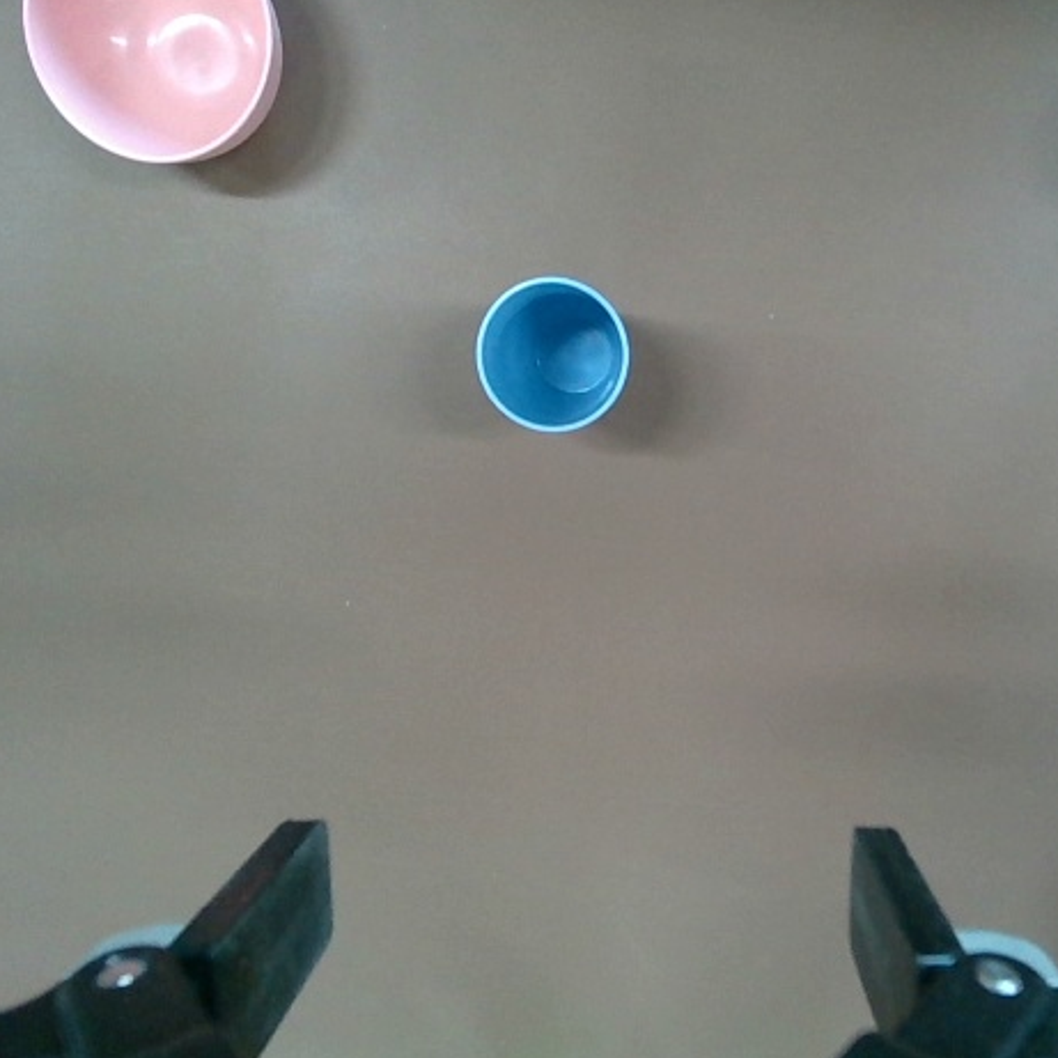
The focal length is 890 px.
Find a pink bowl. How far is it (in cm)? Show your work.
Position in the image: (159, 60)
Endpoints: (35, 66), (278, 66)
Size in the image = 278 - 35 = 243 px
Physical size: about 13.3 cm
Distance = focal length * physical size / size in the image = 890 * 13.3 / 243 = 48.7 cm
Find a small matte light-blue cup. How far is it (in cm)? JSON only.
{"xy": [551, 338], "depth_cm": 55.4}
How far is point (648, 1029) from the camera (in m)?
0.662
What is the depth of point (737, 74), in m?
0.527
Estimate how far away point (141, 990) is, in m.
0.102
